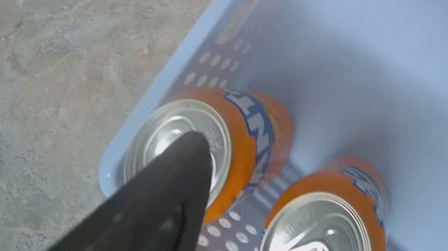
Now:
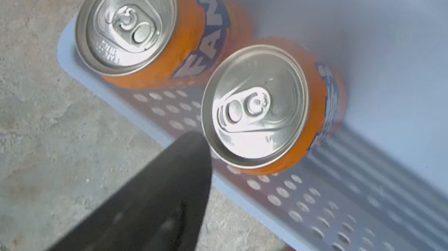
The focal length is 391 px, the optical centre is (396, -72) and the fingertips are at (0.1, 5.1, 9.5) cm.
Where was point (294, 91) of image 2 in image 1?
[353, 241]
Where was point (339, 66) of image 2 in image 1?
[379, 168]
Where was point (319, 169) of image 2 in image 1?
out of view
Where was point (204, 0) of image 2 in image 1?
[254, 127]
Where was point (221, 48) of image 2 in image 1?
[266, 169]
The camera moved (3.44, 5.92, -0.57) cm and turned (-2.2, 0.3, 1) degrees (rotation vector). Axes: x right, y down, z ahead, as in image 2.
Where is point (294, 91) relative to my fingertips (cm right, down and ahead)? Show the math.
In image 1: (353, 241)
Lens distortion: small
With the camera's turn undone = (353, 241) rotated by (2.2, -0.3, -1) degrees = (357, 218)
Shift in y = 218 − 91 = 127 px
Pixels from centre = 218 − (-72) = 290 px
Depth = (focal length × move down − pixels from centre × move ahead) ÷ shift = (391 × 5.92 − 290 × (-0.57)) ÷ 127 = (2314.72 − (-165.3)) ÷ 127 = 2480.02 ÷ 127 = 19.5 cm
Right of the camera ≈ -5.0 cm
Down from the camera ≈ 7.6 cm
From the fingertips = (right, down, depth) − fingertips = (-5.0, 7.6, 19.5) − (0.1, 5.1, 9.5) = (-5.1, 2.5, 10.0) cm
If I closed now, would that point be between the fingertips? no
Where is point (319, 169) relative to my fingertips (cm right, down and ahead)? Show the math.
In image 1: out of view, so can't triangulate
Estimated depth ≈ 28.8 cm
Right of the camera ≈ -5.6 cm
Down from the camera ≈ 16.5 cm
From the fingertips = (right, down, depth) − fingertips = (-5.6, 16.5, 28.8) − (0.1, 5.1, 9.5) = (-5.7, 11.4, 19.3) cm
If I closed now, would that point be between the fingertips? no
